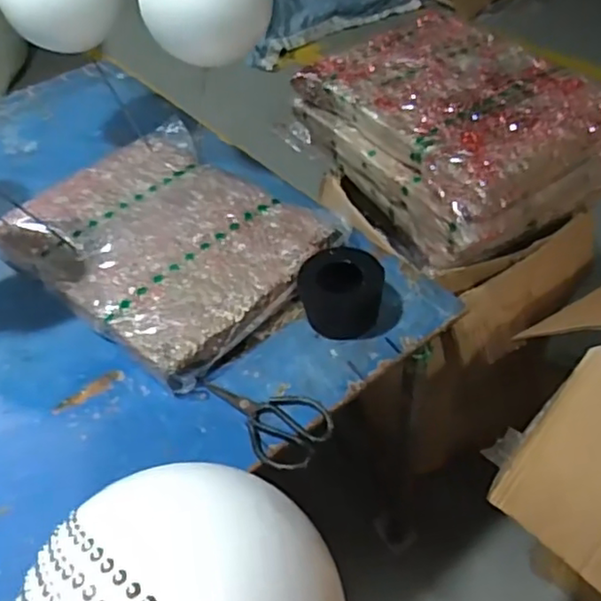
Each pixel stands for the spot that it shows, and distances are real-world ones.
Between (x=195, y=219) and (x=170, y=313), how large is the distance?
216 millimetres

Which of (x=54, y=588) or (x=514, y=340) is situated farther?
(x=514, y=340)

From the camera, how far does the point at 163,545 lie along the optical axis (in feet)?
1.088

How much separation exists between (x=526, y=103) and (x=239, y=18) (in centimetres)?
49.3

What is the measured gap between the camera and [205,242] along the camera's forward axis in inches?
38.28

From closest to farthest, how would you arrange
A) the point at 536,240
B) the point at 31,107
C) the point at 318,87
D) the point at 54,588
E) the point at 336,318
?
the point at 54,588, the point at 336,318, the point at 536,240, the point at 318,87, the point at 31,107

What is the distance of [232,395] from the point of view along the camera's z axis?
0.820 metres

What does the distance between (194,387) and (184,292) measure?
151 millimetres

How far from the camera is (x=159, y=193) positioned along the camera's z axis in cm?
109.1

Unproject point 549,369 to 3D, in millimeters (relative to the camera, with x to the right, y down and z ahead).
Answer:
(558, 154, 1398)

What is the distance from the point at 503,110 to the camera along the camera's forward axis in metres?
1.038

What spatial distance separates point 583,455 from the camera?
806mm

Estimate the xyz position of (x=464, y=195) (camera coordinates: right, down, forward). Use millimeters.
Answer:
(240, -154, 911)

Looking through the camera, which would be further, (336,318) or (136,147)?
(136,147)

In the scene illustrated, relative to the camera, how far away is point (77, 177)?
1.185 m

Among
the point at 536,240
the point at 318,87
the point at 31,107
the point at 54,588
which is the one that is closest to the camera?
the point at 54,588

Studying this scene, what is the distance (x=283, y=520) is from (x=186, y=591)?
77 millimetres

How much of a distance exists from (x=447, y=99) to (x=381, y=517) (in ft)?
2.997

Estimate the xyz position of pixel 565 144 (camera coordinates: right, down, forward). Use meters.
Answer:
(0.415, -0.245, 0.971)

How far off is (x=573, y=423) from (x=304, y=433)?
1.167ft

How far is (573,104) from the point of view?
1038mm

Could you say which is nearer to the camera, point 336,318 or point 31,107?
point 336,318

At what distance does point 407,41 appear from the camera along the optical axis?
125.8 cm
